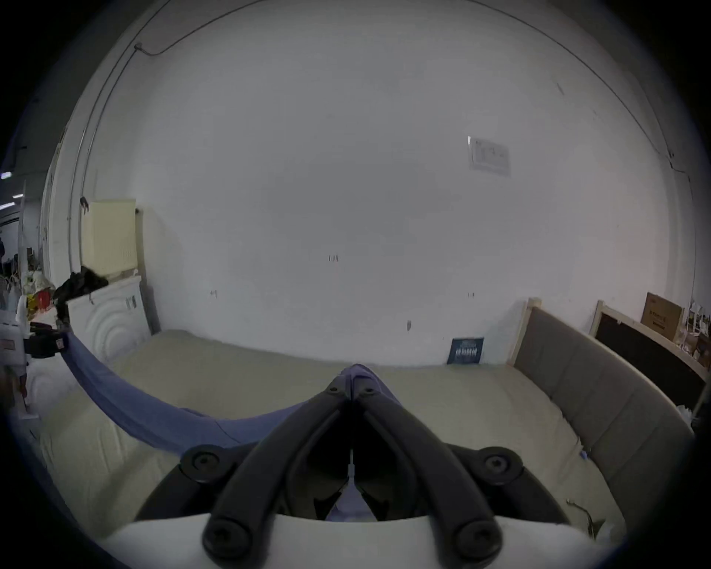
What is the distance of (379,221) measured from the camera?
0.810 m

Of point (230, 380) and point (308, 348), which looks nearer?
point (230, 380)

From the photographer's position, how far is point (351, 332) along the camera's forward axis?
0.916 m

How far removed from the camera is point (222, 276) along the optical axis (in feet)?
2.999

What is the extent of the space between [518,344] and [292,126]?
147.4 cm

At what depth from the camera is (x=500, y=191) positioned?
0.733m

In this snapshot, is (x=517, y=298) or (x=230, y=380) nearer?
(x=230, y=380)

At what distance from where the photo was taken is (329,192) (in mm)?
797

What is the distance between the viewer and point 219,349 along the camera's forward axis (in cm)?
89.6

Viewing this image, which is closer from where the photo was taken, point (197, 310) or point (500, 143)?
point (500, 143)

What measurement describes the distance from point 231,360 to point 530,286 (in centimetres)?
147.8

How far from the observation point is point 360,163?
76.2 centimetres

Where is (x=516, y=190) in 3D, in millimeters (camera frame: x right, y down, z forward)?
(744, -438, 721)

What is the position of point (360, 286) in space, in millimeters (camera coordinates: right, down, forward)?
(18, 8, 872)

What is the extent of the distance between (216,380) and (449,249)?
1.094 meters

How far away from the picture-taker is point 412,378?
81.1cm

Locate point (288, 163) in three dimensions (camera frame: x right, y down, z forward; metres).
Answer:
(-0.290, -0.521, 0.778)

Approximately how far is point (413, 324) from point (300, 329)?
51.2cm

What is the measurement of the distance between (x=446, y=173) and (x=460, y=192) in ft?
0.318

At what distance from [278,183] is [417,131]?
63.4cm

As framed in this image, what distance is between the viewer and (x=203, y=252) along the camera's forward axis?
89.7 cm
